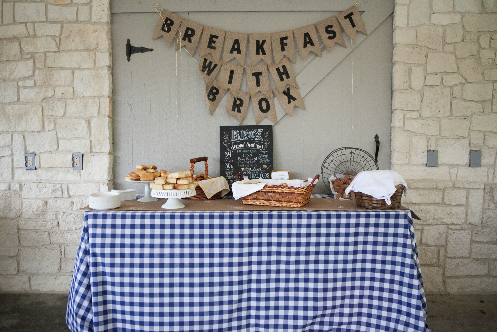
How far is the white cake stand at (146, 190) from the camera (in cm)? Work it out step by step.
Edge pixels: (124, 180), (157, 200)
True span ≈ 27.1 cm
Span in the image = √((157 − 124)² + (200 − 180)²) = 39 px
Focal length ≈ 290 px
Depth = focal length × true span / span in the image = 290 × 27.1 / 39 = 201.5 cm
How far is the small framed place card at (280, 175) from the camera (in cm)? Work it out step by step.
Edge pixels: (271, 174), (288, 176)
True span ≈ 13.2 cm
Span in the image = √((288 − 271)² + (176 − 174)²) = 17 px
Depth = focal length × true span / span in the image = 290 × 13.2 / 17 = 225.2 cm
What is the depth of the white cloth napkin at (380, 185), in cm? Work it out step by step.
Edge pixels: (353, 178), (406, 192)
True span ≈ 32.5 cm
Span in the image = √((406 − 353)² + (192 − 178)²) = 55 px
Depth = focal length × true span / span in the image = 290 × 32.5 / 55 = 171.4 cm
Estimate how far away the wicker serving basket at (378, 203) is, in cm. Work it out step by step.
Edge pixels: (355, 200), (402, 193)
True span ≈ 28.0 cm
Span in the image = √((402 − 355)² + (200 − 193)²) = 48 px
Depth = focal length × true span / span in the image = 290 × 28.0 / 48 = 169.2 cm
